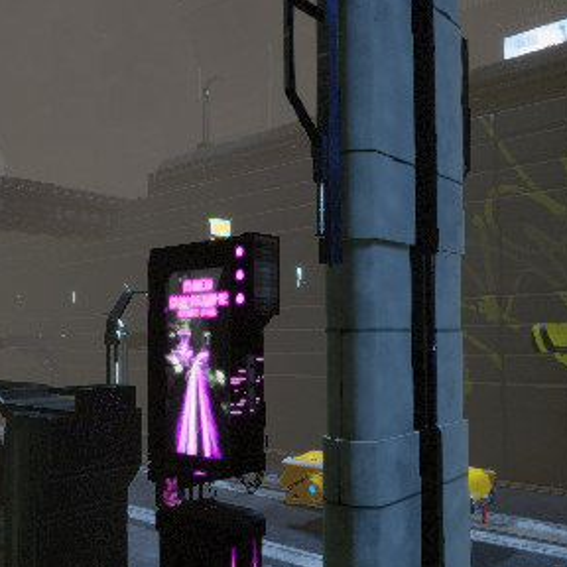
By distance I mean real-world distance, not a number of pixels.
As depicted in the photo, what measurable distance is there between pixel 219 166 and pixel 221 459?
916 inches

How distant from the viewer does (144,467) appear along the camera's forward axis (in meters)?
23.4

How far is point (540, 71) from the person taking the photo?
19839mm

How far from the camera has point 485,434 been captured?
19.9 meters

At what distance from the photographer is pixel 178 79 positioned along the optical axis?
191 ft

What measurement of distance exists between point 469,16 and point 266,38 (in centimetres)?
1720

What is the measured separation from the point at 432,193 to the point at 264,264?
258 centimetres

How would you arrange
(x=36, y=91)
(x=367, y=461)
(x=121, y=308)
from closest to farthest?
(x=367, y=461), (x=121, y=308), (x=36, y=91)

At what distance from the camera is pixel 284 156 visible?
27.9 metres

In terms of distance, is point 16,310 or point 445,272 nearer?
point 445,272

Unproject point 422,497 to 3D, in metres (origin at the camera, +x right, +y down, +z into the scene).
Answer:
(1.55, 2.36, 6.70)

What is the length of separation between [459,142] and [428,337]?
260 centimetres

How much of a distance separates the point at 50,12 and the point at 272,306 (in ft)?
254

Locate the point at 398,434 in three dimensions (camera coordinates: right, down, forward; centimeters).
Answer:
(124, 160, 649)

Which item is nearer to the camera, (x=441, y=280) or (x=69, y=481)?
(x=441, y=280)

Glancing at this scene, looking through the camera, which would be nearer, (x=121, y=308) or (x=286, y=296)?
(x=121, y=308)

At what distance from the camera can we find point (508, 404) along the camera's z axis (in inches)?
755

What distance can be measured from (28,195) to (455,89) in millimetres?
27721

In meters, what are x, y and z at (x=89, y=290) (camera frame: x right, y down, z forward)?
(-10.70, 0.50, 37.27)

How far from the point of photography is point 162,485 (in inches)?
377

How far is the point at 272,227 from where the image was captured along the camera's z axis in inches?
1063

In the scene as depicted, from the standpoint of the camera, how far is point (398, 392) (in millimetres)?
6539

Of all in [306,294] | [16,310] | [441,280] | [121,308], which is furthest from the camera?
[16,310]
